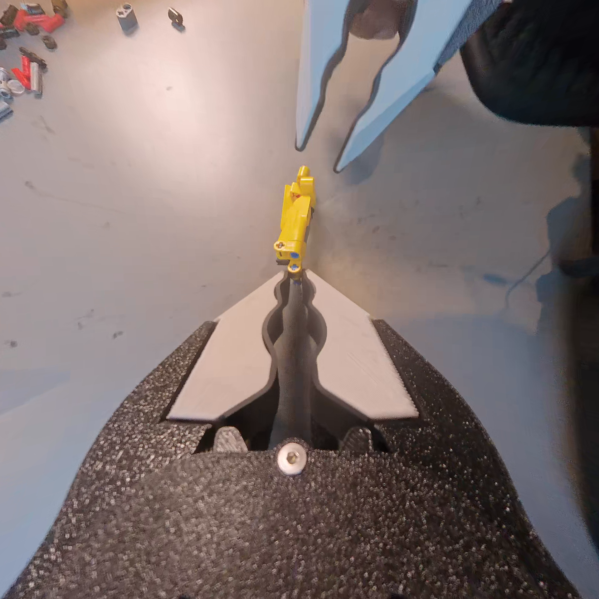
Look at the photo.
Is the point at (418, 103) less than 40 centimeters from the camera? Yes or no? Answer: Yes.
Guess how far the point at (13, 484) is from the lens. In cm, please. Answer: 12.2 centimeters.
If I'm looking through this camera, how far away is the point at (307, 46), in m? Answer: 0.129 meters.
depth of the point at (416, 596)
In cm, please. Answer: 3.7 centimeters.
